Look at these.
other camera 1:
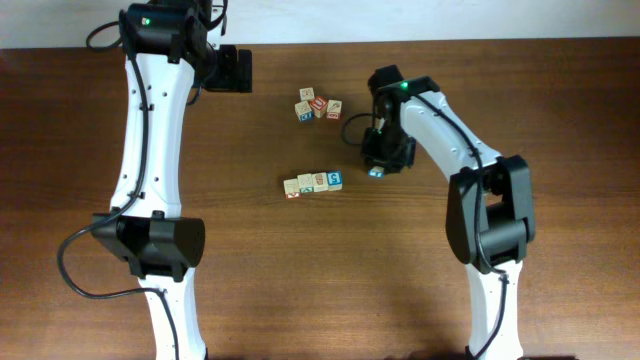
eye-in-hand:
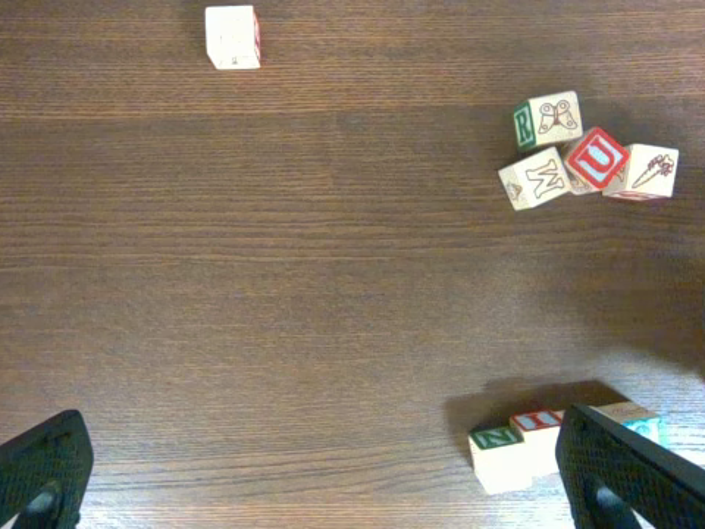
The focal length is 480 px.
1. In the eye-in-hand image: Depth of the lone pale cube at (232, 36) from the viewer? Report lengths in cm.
30 centimetres
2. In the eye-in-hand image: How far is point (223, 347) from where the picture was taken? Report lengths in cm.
34 centimetres
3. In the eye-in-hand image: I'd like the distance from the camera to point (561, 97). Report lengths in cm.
31 centimetres
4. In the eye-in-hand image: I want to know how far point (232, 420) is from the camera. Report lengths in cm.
34 centimetres
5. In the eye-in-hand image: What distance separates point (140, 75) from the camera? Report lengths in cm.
33 centimetres
